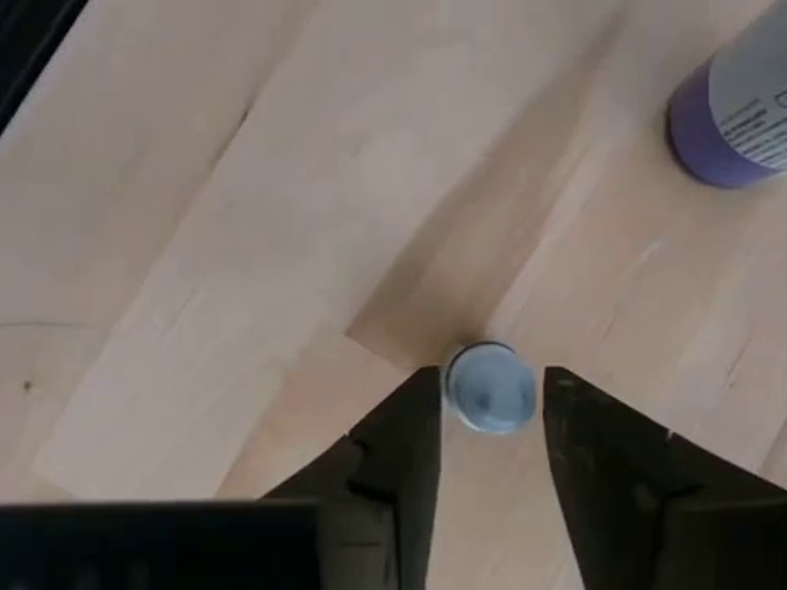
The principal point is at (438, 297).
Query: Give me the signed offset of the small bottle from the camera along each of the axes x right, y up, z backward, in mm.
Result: (10, -19, -108)
